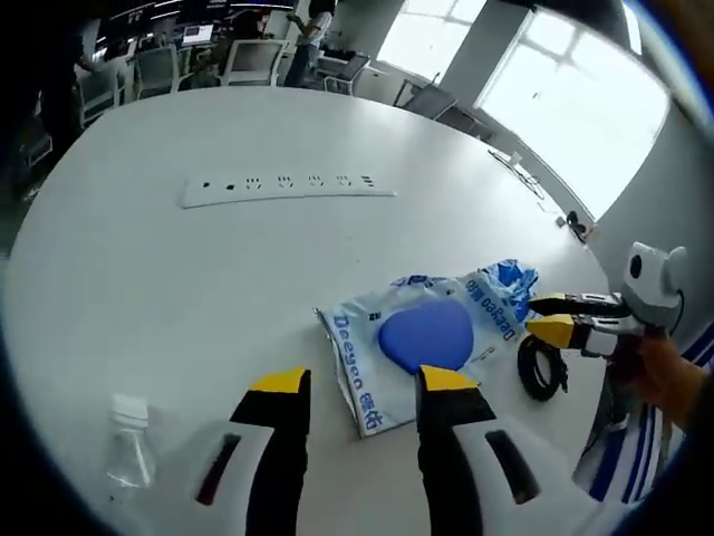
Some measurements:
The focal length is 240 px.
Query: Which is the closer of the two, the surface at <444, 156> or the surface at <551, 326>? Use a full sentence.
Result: Of the two, the surface at <444, 156> and the surface at <551, 326>, the one nearest the camera is the surface at <551, 326>.
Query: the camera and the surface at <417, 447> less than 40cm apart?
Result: yes
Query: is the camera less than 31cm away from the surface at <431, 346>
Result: yes
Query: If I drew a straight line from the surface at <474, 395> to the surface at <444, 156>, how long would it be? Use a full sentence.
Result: A string stretched from the surface at <474, 395> to the surface at <444, 156> would measure 64.3cm.
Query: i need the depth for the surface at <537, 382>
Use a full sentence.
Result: The depth of the surface at <537, 382> is 21.2cm.
